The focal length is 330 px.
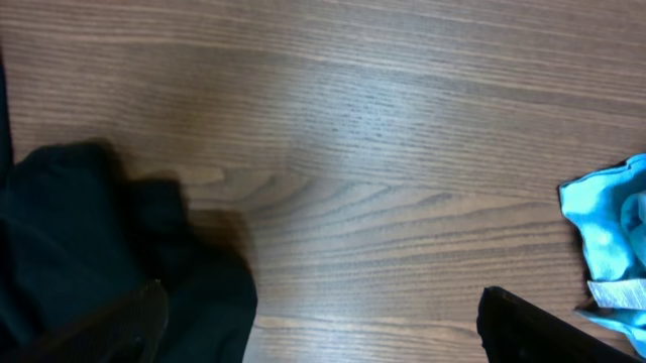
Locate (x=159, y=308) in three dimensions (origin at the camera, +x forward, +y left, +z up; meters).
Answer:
(0.092, 0.046, -0.036)

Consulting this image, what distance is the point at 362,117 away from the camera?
25.6 cm

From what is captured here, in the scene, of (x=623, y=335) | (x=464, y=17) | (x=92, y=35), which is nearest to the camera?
(x=92, y=35)

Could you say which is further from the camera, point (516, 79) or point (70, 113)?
point (516, 79)

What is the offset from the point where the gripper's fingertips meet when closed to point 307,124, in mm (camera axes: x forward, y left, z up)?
(158, 12, 78)

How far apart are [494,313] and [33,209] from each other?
26.8cm

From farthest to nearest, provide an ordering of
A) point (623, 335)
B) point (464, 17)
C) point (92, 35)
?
point (623, 335), point (464, 17), point (92, 35)

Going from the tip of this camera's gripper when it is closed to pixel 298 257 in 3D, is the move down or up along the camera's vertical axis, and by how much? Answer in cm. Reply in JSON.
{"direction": "down", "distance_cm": 2.9}

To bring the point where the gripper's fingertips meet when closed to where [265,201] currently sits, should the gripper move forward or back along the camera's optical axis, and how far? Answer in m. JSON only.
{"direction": "forward", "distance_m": 0.166}

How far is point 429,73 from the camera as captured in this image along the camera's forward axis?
0.255 m

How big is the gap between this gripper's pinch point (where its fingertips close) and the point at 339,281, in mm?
194

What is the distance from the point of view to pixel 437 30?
0.817 feet

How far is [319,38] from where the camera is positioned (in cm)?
24.1

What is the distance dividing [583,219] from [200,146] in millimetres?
336

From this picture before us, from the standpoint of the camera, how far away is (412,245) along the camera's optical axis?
28.2 cm

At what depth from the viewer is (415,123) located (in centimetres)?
26.1

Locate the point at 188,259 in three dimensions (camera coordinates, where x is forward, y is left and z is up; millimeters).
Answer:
(245, 102, -58)

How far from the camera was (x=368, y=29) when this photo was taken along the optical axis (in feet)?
0.800

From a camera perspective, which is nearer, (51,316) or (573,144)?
(51,316)

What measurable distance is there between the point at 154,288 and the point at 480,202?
0.865 ft

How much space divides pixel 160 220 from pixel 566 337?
249 millimetres

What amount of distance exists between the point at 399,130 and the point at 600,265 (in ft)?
0.768

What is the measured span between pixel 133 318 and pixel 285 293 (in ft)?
0.686

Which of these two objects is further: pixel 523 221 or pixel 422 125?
pixel 523 221

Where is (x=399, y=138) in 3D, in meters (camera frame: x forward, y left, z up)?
(0.262, -0.060, 0.035)

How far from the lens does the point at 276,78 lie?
0.800ft

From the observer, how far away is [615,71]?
0.270m
